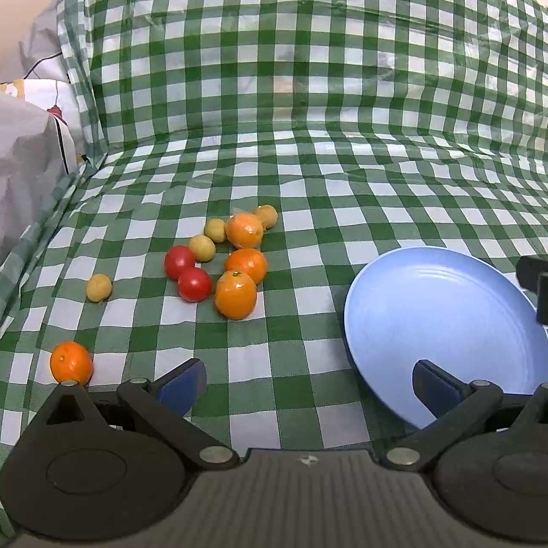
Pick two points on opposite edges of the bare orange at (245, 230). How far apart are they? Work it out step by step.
Actual span ≈ 3.9 cm
Opposite edges: (225, 230), (263, 230)
Apparent span = 263 - 225 = 38 px
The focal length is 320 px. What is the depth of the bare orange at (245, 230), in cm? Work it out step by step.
Depth = focal length × actual span / apparent span = 320 × 3.9 / 38 = 32.8 cm
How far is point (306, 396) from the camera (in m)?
0.222
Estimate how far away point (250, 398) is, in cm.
21.7
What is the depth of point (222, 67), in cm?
42.4
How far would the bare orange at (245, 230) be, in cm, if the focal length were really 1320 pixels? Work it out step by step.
Depth = focal length × actual span / apparent span = 1320 × 3.9 / 38 = 135.5 cm
